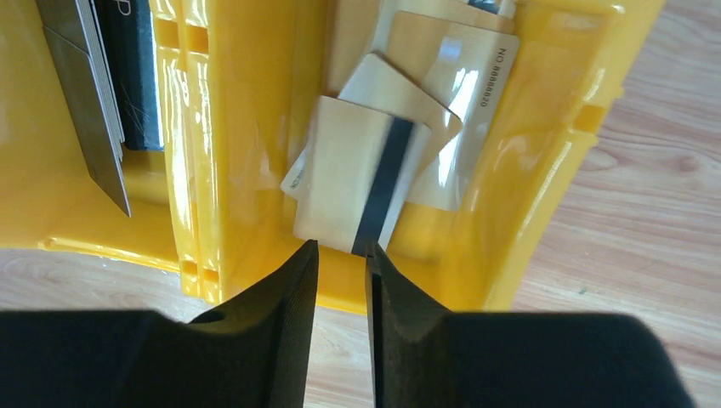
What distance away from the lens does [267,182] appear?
0.564 ft

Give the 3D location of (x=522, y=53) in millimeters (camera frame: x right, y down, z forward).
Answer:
(66, -59, 145)

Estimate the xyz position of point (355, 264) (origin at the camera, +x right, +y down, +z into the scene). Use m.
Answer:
(-0.001, 0.036, 0.209)

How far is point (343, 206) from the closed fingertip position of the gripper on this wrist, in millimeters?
47

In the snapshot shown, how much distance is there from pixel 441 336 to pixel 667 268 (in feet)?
0.797

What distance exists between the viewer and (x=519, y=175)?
12.4 centimetres

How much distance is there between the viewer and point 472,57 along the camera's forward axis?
0.155 metres

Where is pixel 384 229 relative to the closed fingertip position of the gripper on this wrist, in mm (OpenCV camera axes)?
(21, -4, 47)

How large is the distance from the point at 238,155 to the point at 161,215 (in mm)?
114

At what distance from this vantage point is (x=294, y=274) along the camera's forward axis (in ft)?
0.340

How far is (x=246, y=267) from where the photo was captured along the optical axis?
0.170m

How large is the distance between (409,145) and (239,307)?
4.67 inches

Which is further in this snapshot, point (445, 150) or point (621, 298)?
point (621, 298)

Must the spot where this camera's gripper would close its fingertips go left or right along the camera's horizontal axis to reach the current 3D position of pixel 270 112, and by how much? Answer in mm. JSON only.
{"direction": "left", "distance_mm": 31}

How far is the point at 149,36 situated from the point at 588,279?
26.6 centimetres

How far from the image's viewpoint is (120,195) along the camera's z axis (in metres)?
0.192

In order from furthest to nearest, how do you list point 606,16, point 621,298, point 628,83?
point 621,298 > point 628,83 > point 606,16

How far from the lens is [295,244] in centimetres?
21.4

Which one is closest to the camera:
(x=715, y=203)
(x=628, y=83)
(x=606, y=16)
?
(x=606, y=16)

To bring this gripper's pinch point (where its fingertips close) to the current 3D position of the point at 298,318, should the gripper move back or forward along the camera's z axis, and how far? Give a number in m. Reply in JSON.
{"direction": "back", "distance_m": 0.052}

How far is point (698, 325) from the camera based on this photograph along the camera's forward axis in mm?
224

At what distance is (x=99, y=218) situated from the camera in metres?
0.209

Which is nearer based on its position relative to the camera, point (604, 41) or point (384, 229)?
point (604, 41)

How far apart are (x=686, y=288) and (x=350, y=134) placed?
0.216m

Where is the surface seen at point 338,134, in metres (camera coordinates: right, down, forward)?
(-0.009, -0.032, 0.176)

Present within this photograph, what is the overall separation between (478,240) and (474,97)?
0.209 feet
